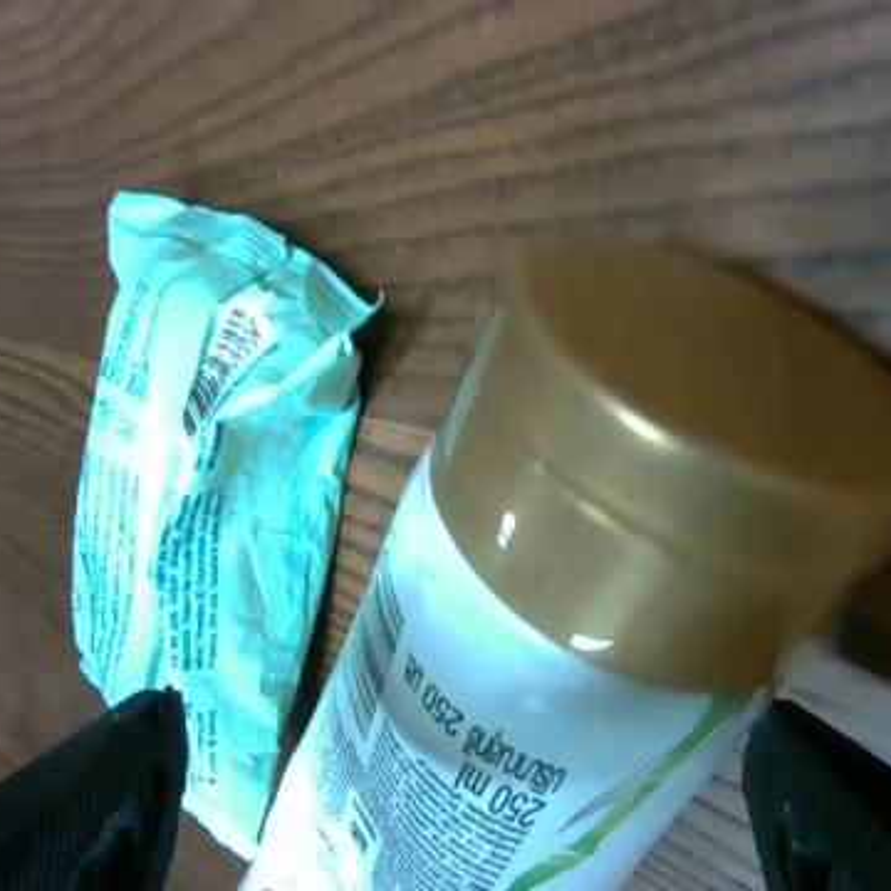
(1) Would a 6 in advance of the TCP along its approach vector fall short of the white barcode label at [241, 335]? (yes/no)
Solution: No
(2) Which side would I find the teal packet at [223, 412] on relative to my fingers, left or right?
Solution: Left
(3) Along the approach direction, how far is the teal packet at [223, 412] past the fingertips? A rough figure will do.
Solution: ~0.06 m
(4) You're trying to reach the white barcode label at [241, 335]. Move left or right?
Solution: Left
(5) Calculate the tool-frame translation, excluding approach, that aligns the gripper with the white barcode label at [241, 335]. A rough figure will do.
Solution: 0.04 m to the left / 0.03 m up
